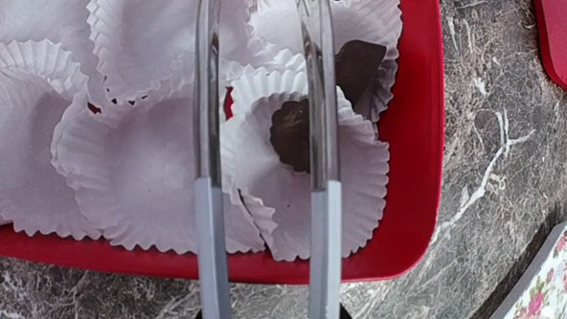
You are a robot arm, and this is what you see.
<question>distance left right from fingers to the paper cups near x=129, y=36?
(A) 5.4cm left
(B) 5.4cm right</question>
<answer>(A)</answer>
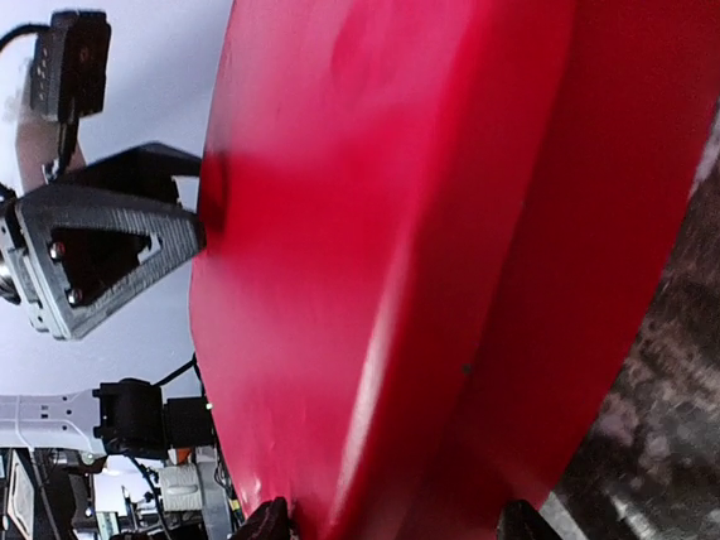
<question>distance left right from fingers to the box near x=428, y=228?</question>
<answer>0.4cm right</answer>
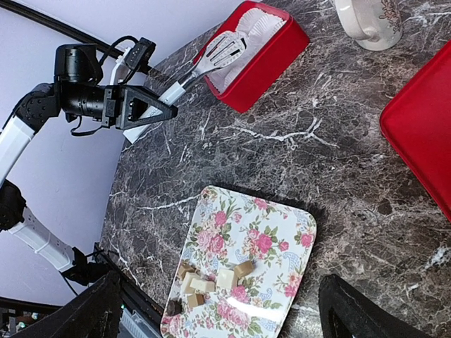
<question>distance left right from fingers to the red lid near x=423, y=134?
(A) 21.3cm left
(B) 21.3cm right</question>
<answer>(B)</answer>
